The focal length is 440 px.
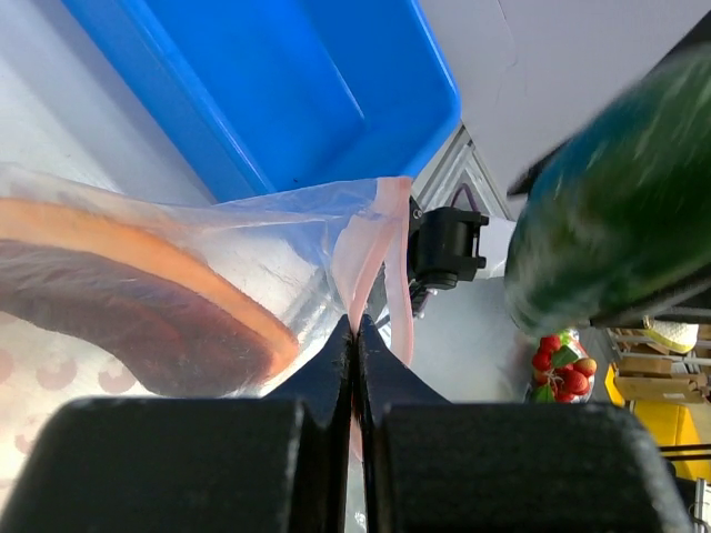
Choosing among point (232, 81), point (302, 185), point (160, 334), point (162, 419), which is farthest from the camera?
point (302, 185)

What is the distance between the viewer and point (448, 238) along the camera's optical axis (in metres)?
0.479

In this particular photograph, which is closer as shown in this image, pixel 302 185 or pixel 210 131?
pixel 210 131

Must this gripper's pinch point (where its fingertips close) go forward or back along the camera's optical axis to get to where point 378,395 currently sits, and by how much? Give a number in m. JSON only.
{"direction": "back", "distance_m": 0.069}

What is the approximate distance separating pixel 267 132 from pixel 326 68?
13.1cm

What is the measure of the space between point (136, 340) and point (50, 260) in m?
0.085

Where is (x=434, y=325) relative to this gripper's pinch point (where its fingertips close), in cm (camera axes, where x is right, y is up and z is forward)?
(11.7, -6.7, 51.2)

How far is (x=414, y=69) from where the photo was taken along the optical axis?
1.635 feet

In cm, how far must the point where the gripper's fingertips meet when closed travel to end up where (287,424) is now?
11.4

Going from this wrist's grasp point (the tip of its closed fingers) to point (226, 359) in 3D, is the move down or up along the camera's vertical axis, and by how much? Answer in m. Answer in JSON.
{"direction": "down", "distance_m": 0.058}

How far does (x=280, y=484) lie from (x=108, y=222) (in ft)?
1.206

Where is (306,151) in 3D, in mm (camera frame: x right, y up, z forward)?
(-62, 137, 503)

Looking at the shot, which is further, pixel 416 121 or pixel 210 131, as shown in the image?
pixel 416 121

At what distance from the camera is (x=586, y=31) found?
0.550 metres

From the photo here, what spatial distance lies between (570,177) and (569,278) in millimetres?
31

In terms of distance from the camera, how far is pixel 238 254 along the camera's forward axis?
0.386 metres

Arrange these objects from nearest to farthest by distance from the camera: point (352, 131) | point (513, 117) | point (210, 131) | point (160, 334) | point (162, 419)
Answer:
1. point (162, 419)
2. point (210, 131)
3. point (160, 334)
4. point (352, 131)
5. point (513, 117)

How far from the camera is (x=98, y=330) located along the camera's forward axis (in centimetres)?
33.1

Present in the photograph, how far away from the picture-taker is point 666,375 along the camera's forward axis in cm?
361.8

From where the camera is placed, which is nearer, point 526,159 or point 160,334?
point 160,334

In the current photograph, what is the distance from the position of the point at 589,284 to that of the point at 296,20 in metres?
0.499

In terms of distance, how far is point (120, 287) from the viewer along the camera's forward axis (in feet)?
1.098

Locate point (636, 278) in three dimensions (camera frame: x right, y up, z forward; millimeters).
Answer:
(75, -2, 117)

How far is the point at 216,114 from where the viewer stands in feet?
0.985

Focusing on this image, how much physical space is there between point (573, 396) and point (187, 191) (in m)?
0.784

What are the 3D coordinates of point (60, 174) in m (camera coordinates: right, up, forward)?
(-0.233, 0.074, 0.336)

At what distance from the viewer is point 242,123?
449 mm
